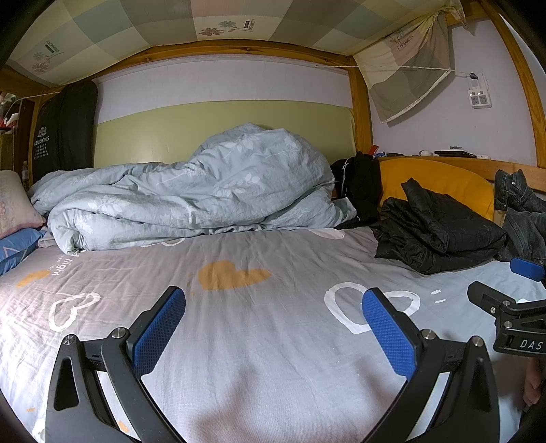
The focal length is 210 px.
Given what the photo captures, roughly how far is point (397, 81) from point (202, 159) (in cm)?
92.0

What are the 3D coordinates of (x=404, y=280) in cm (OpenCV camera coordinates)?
(21.3, 8.6, 28.0)

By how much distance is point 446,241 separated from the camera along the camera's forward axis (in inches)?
9.89

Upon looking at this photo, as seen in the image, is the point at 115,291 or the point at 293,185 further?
the point at 293,185

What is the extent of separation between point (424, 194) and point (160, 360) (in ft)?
1.599

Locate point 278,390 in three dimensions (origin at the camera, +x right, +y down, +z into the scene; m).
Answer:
(0.006, 0.143, 0.142)

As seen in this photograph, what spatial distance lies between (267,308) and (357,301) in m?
0.125

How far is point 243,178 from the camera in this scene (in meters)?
0.595

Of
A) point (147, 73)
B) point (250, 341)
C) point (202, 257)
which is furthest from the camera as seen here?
point (147, 73)

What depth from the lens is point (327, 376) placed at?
0.497ft

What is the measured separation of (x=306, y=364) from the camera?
0.169 meters

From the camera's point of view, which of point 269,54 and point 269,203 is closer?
point 269,203

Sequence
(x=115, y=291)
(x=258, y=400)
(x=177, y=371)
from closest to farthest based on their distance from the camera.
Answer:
(x=258, y=400)
(x=177, y=371)
(x=115, y=291)

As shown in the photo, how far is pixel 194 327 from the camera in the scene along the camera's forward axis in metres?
0.231

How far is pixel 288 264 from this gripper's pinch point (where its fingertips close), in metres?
0.274

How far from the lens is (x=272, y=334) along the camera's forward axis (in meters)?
0.219

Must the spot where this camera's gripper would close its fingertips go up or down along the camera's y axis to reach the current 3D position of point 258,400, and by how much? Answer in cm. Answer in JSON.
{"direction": "down", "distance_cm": 11.2}

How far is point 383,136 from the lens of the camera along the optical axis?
0.972 metres

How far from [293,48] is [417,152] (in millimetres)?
839

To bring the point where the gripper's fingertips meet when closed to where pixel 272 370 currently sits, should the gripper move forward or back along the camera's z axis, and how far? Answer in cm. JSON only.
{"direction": "forward", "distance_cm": 3.5}

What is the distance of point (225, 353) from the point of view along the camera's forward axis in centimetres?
19.0

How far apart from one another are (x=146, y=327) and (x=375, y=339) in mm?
217

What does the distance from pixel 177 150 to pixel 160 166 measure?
0.637 ft

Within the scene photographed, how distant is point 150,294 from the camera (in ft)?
0.996

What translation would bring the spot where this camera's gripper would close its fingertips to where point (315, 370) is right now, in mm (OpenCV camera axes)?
(42, 100, 31)

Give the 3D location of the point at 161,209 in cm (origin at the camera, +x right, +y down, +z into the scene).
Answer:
(-30.8, -5.1, 53.1)

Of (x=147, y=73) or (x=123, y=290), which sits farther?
(x=147, y=73)
